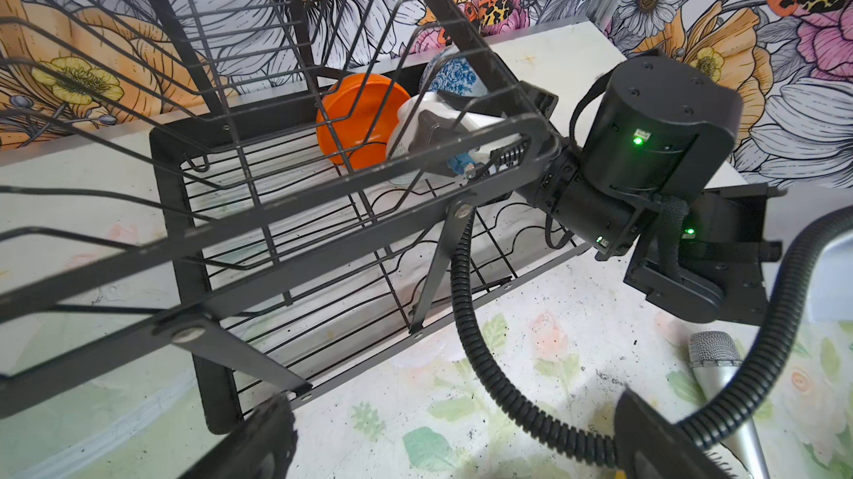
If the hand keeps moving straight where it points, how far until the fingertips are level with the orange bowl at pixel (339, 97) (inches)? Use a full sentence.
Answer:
The fingertips would draw level with the orange bowl at pixel (339, 97) after a forward move of 11.1 in.
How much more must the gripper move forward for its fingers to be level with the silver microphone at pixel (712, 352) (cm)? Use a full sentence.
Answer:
Projected onto the approach axis, the distance from the fingertips to the silver microphone at pixel (712, 352) comes to 18.9 cm.
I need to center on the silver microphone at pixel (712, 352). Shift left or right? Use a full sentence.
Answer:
The silver microphone at pixel (712, 352) lies to the gripper's right.
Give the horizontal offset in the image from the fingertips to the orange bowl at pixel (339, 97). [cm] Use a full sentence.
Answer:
With respect to the gripper tips, the lateral displacement of the orange bowl at pixel (339, 97) is 11.0 cm to the left.
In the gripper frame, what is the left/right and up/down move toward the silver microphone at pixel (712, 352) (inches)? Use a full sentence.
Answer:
The sideways and vertical offset from the gripper's axis to the silver microphone at pixel (712, 352) is 10.8 in to the right and 7.0 in down.
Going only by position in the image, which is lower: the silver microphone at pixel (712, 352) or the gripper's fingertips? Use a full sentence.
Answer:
The gripper's fingertips are lower in the image.
